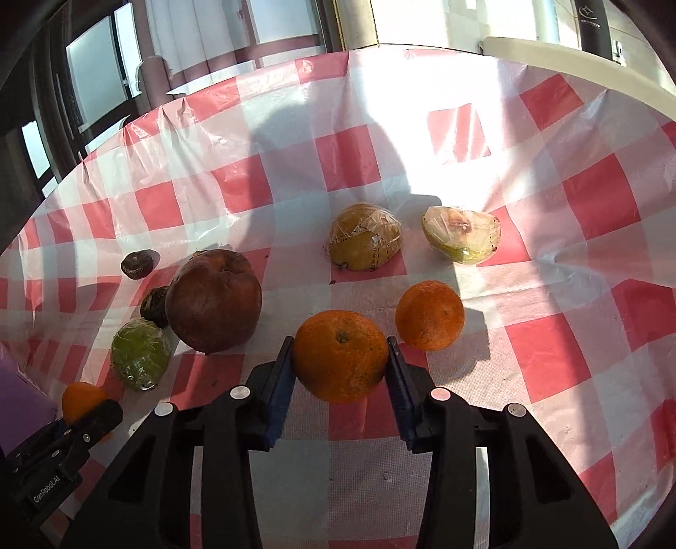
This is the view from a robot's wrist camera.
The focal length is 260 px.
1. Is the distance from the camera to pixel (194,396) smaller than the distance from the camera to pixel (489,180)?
Yes
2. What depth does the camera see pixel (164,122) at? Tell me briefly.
Around 183 mm.
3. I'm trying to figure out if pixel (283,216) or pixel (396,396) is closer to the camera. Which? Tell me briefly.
Pixel (396,396), I think.
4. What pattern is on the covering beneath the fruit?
Red and white checks
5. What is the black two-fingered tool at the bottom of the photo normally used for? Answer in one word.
Gripping
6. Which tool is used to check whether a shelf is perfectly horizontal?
A spirit level
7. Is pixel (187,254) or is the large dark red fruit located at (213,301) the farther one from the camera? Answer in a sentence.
The farther one is pixel (187,254).
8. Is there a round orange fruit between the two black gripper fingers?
Yes
